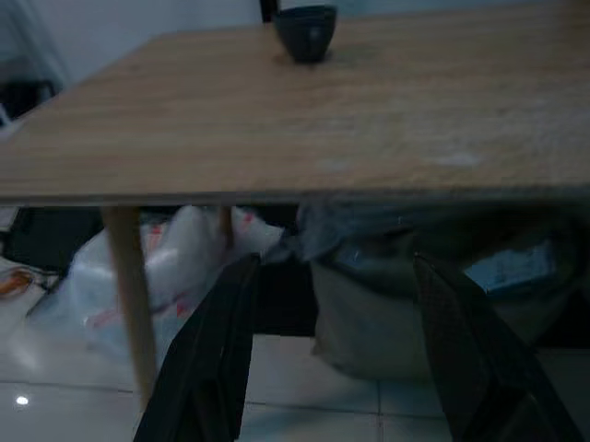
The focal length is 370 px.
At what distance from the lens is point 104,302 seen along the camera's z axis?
0.91m

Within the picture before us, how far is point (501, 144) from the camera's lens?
1.035ft

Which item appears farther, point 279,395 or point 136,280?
point 279,395

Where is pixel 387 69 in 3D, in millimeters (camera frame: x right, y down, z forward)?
(119, -188, 480)

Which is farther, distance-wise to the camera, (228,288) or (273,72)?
(273,72)

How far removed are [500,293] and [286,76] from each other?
0.46 meters

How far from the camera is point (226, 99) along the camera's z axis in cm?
46.8

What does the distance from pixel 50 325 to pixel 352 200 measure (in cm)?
94.2

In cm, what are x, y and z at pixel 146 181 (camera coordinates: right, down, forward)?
(-13.6, -3.1, 34.2)

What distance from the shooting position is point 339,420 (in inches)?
31.18

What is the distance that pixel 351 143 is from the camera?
348 mm

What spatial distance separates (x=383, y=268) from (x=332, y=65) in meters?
0.32

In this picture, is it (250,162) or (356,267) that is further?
(356,267)

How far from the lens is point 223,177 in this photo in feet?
1.08

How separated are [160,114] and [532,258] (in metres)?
0.56

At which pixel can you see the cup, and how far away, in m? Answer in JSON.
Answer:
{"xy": [304, 31], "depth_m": 0.491}

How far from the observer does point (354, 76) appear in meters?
0.47

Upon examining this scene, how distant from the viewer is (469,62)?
1.525ft
